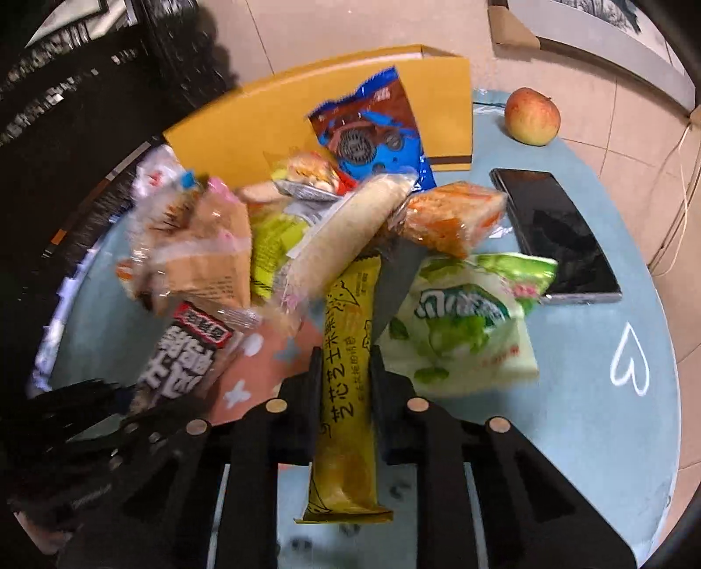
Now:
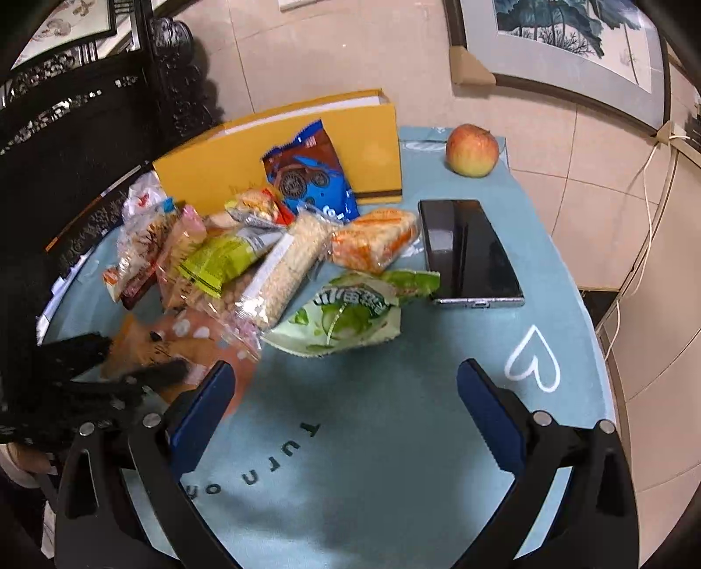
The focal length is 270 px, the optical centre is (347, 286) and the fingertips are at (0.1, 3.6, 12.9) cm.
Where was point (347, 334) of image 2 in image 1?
[460, 352]
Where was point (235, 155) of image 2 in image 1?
[271, 115]
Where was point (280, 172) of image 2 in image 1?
[339, 132]
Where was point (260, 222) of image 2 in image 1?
[318, 194]
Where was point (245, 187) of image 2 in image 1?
[285, 153]
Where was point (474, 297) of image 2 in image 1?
[580, 292]
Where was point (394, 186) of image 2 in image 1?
[463, 151]
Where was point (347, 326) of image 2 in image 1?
[460, 342]
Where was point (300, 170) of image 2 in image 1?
[368, 128]
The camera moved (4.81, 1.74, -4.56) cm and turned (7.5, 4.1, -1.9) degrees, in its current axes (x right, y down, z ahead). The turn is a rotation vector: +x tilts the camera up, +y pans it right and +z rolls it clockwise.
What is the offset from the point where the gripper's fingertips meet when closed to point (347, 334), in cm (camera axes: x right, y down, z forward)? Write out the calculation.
Same point in image 1: (460, 352)
Lens distortion: too large to triangulate
Depth by eye: about 16.3 cm
Right of the camera = (x - centre x) * depth / focal length = (347 - 347) * 16.3 / 270 = 0.0 cm
Down from the camera = (y - centre y) * depth / focal length = (334 - 286) * 16.3 / 270 = 2.9 cm
Offset = (right, down, depth) - fingertips = (0.0, 2.9, 16.3) - (0.1, 3.6, 12.9) = (-0.1, -0.7, 3.4) cm
Is that point where the fingertips would close? no
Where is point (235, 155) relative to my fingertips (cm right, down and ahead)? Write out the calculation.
Same point in image 1: (271, 115)
Lens distortion: too large to triangulate
Depth by eye: about 26.9 cm
Right of the camera: about -13.1 cm
Down from the camera: about -15.3 cm
Offset = (right, down, depth) - fingertips = (-13.1, -15.3, 26.9) - (0.1, 3.6, 12.9) = (-13.2, -18.9, 14.0) cm
Is that point where the fingertips would close? no
